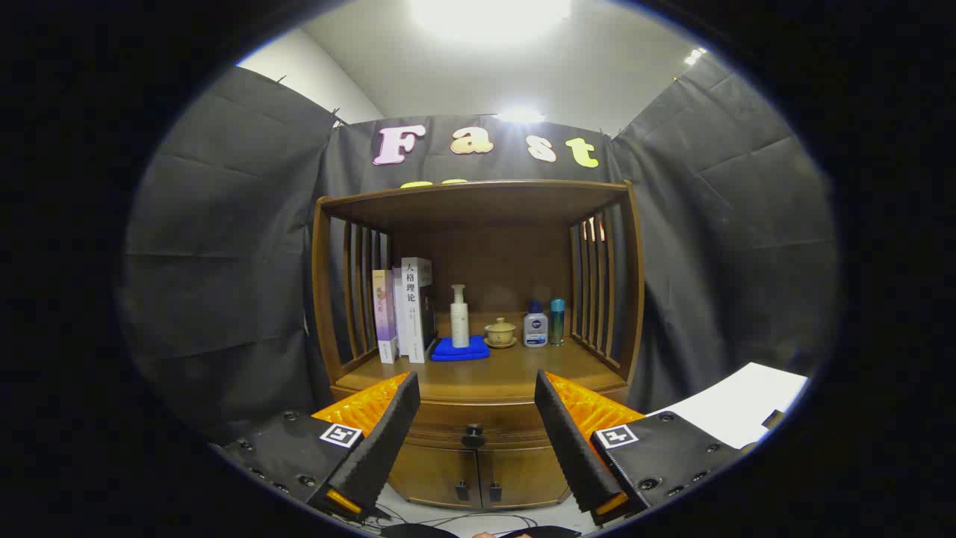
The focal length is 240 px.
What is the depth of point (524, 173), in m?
1.171
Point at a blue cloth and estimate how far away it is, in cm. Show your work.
Location: (446, 352)
Edge pixels: (434, 350), (488, 346)
Apparent size = √((488 - 434)² + (350 - 346)²) = 54 px
Physical size ≈ 12.2 cm
Depth = focal length × physical size / apparent size = 240 × 12.2 / 54 = 54.2 cm
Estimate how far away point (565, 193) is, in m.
0.368
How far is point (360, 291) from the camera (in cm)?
49.3
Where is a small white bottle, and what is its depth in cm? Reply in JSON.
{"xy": [535, 320], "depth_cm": 58.8}
